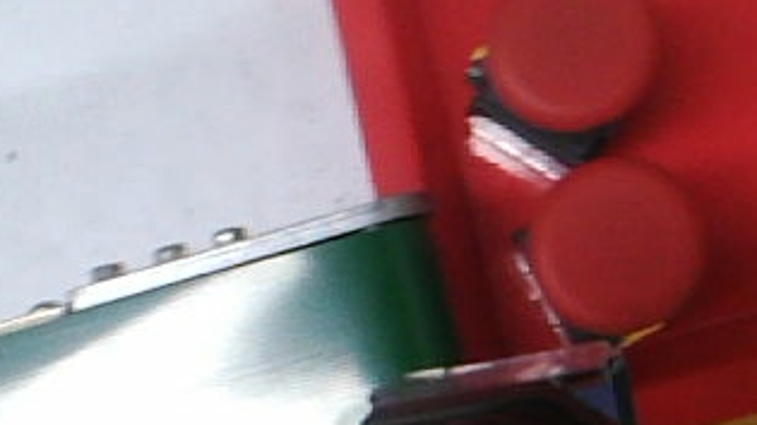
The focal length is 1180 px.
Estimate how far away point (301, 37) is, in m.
0.333
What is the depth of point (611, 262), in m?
0.249
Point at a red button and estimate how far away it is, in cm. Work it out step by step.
Location: (573, 46)
Endpoints: (489, 44), (657, 44)
Apparent size = 657 − 489 = 168 px
Physical size ≈ 3.6 cm
Depth = focal length × physical size ÷ apparent size = 1180 × 3.6 ÷ 168 = 25.3 cm
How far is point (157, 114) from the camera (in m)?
0.332
